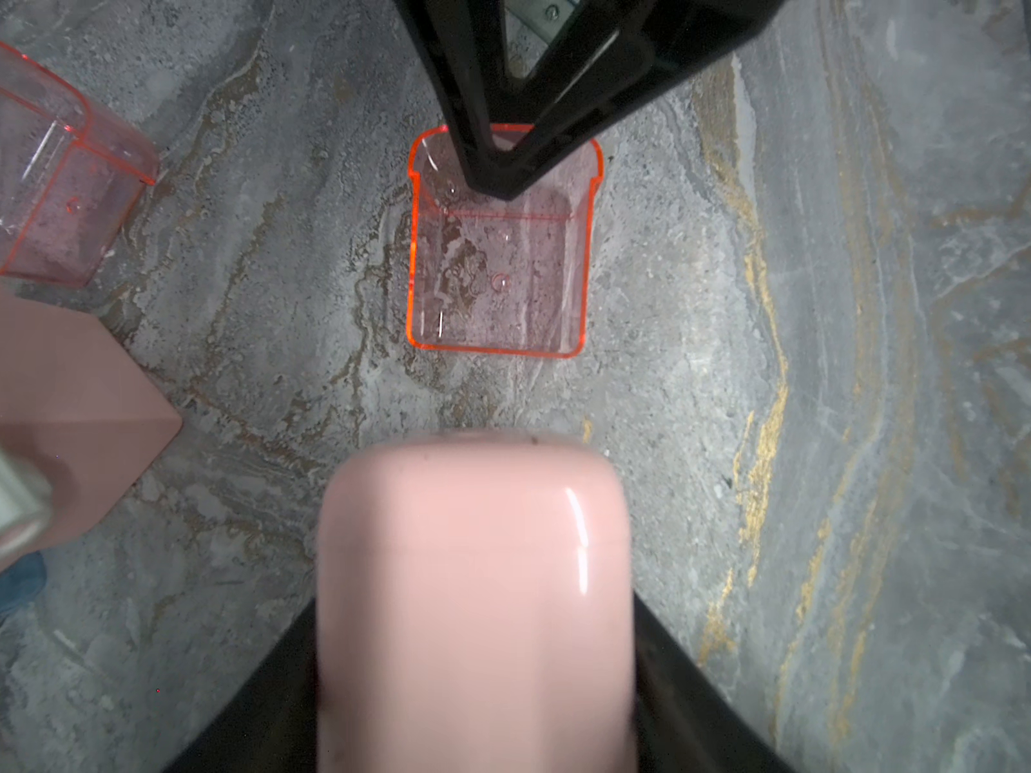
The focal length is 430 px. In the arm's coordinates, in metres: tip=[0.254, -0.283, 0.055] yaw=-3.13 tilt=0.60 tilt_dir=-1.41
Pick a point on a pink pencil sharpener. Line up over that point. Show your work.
Pink pencil sharpener: pixel (474, 522)
Going straight down, the gripper lands at: (482, 609)
Offset right in the picture: about 0.001 m
Offset up in the picture: about 0.024 m
Picture right, in the arm's axes = (cos(yaw), sin(yaw)) = (cos(-3.13), sin(-3.13)) = (-1.000, -0.012)
Picture up, in the arm's axes = (-sin(yaw), cos(yaw)) = (0.012, -1.000)
Move = offset right * picture right + offset up * picture up = 0.001 * (-1.000, -0.012) + 0.024 * (0.012, -1.000) = (-0.001, -0.024) m
Goal = tip + move = (0.254, -0.283) + (-0.001, -0.024) = (0.253, -0.307) m
Length of the move = sqrt((-0.001)^2 + (-0.024)^2) = 0.024 m
Lined up already (within 0.02 m)? 0.024 >= 0.02, so no
